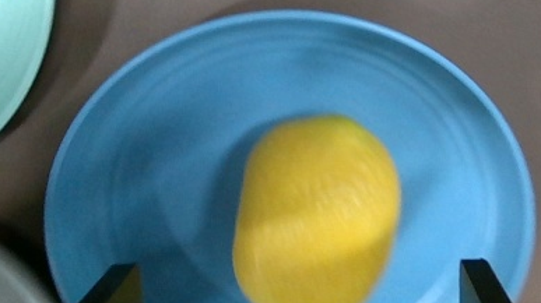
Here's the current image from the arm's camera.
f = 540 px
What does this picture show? A yellow, lemon- or mango-like fruit sits on a round blue plate, with the dark tips of a gripper at the bottom edge.
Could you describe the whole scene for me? A round blue plate holding a single yellow fruit rests on a brownish surface. Part of a pale green round item shows in the upper left corner, and a greyish curved edge shows in the lower left. Two dark gripper tips poke in from the bottom, and the picture is a bit blurry.
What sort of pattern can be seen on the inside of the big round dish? Faint concentric rings
the move, not forward, that aims the claw at the blue plate at x=460, y=140? Measure in metres. Round it. Format: JSON Positive means right and up. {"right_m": 0.06, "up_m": 0.02}
From the fingertips, how far forward (along the gripper axis) is the blue plate at x=460, y=140? Measure in metres. Round it. Format: JSON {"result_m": 0.06}
